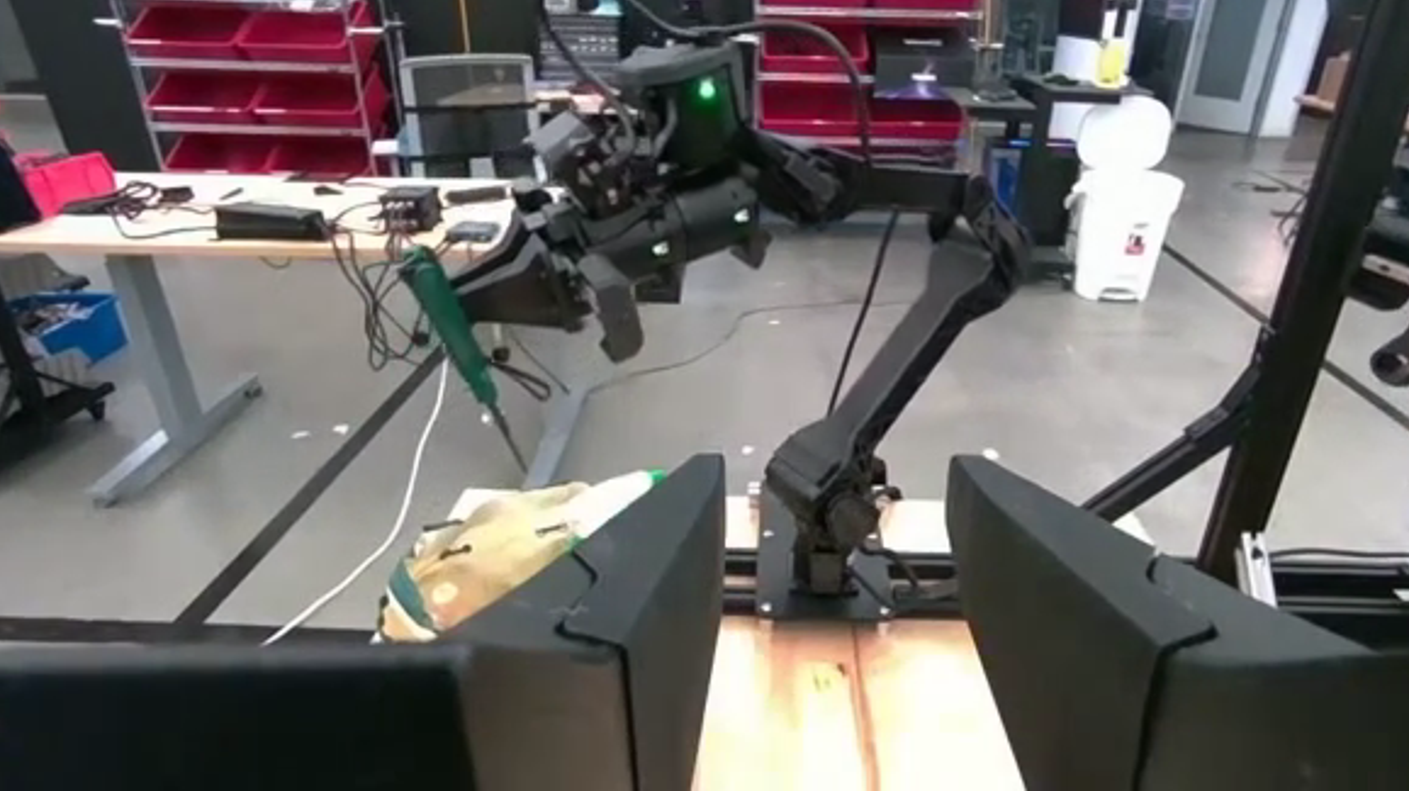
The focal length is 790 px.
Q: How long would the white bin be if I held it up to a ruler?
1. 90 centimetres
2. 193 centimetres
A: 1
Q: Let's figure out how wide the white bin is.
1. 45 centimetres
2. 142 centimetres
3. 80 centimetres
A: 1
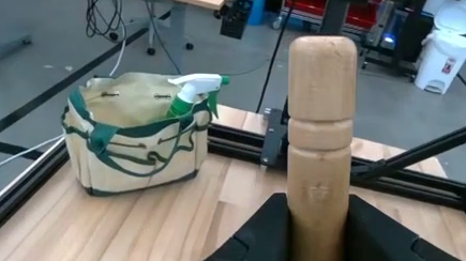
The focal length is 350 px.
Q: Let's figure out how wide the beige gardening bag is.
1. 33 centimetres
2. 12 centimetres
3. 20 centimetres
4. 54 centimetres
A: 3
